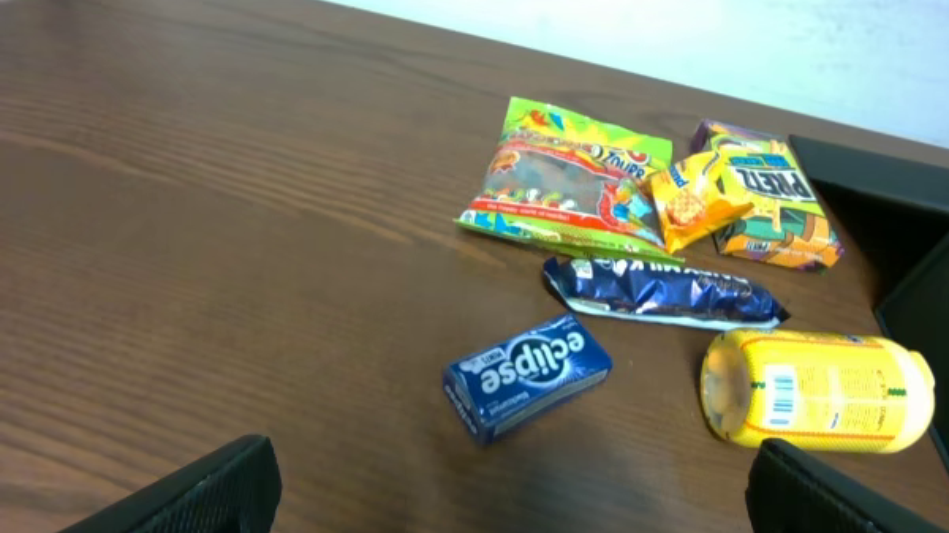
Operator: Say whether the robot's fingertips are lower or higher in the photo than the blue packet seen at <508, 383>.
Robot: Lower.
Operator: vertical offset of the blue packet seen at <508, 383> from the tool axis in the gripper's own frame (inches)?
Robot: Down: 3.0 inches.
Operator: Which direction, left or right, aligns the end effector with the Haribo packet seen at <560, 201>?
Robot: Right.
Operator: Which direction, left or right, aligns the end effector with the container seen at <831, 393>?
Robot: Right.
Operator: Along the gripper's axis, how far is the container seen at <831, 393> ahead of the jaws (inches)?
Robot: Roughly 4.5 inches.
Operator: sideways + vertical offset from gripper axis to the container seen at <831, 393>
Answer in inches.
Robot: Right: 5.7 inches, then down: 2.8 inches.
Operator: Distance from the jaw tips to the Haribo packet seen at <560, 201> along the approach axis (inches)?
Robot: Roughly 10.1 inches.
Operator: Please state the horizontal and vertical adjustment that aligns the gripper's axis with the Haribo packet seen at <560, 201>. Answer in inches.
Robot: Right: 1.3 inches, then down: 1.1 inches.
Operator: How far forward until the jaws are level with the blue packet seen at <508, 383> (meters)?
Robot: Roughly 0.126 meters.
